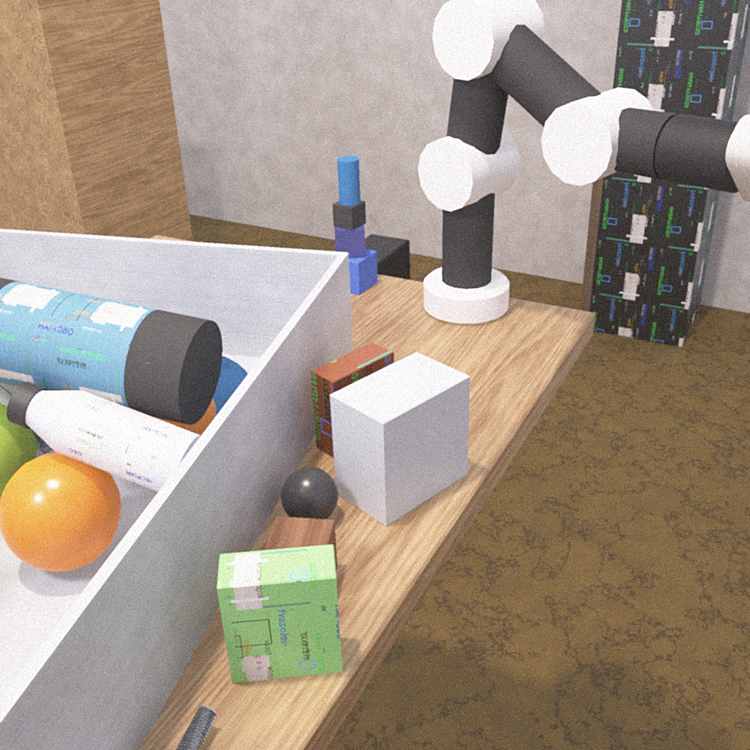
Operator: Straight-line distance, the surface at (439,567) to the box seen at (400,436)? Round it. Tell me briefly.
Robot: It's about 0.1 meters.
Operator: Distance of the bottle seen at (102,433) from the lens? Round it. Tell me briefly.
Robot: It's roughly 0.6 meters from the lens.
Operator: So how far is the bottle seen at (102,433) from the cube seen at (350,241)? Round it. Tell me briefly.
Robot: Looks like 0.5 meters.
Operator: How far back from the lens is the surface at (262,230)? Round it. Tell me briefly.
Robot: About 3.8 meters from the camera.
